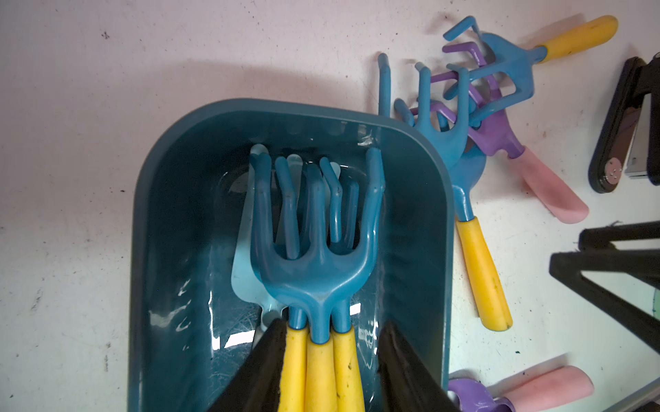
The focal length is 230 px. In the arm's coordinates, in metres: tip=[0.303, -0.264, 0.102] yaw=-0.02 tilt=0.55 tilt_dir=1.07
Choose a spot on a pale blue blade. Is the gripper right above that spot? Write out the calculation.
Pale blue blade: at (246, 282)
Spot straight below the gripper: (309, 291)
Offset right in the image ≈ -0.039 m
Offset up in the image ≈ -0.002 m
Image right, in the arm's axes = (cos(yaw), sin(yaw)) = (cos(-0.02), sin(-0.02)) = (1.000, -0.020)
Image up, in the arm's axes = (-sin(yaw), cos(yaw)) = (0.020, 1.000)
Move = offset right * image right + offset up * image up = -0.039 * (1.000, -0.020) + (-0.002) * (0.020, 1.000) = (-0.039, -0.001) m
Goal = tip + move = (0.303, -0.264) + (-0.039, -0.001) = (0.264, -0.265) m
Distance to move = sqrt((-0.039)^2 + (-0.001)^2) = 0.039 m
Lined up (within 0.02 m)? 0.039 >= 0.02, so no
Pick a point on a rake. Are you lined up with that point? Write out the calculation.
Rake: at (314, 275)
Spot straight below the gripper: (309, 291)
Offset right in the image ≈ 0.003 m
Offset up in the image ≈ 0.009 m
Image right, in the arm's axes = (cos(yaw), sin(yaw)) = (cos(-0.02), sin(-0.02)) = (1.000, -0.020)
Image up, in the arm's axes = (-sin(yaw), cos(yaw)) = (0.020, 1.000)
Move = offset right * image right + offset up * image up = 0.003 * (1.000, -0.020) + 0.009 * (0.020, 1.000) = (0.003, 0.009) m
Goal = tip + move = (0.303, -0.264) + (0.003, 0.009) = (0.306, -0.255) m
Distance to move = sqrt(0.003^2 + 0.009^2) = 0.009 m
Lined up (within 0.02 m)? 0.009 < 0.02, so yes
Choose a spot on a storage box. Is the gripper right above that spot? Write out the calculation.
Storage box: at (167, 249)
Spot straight below the gripper: (309, 291)
Offset right in the image ≈ -0.074 m
Offset up in the image ≈ 0.029 m
Image right, in the arm's axes = (cos(yaw), sin(yaw)) = (cos(-0.02), sin(-0.02)) = (1.000, -0.020)
Image up, in the arm's axes = (-sin(yaw), cos(yaw)) = (0.020, 1.000)
Move = offset right * image right + offset up * image up = -0.074 * (1.000, -0.020) + 0.029 * (0.020, 1.000) = (-0.073, 0.030) m
Goal = tip + move = (0.303, -0.264) + (-0.073, 0.030) = (0.230, -0.234) m
Distance to move = sqrt((-0.073)^2 + 0.030^2) = 0.079 m
Lined up (within 0.02 m)? 0.079 >= 0.02, so no
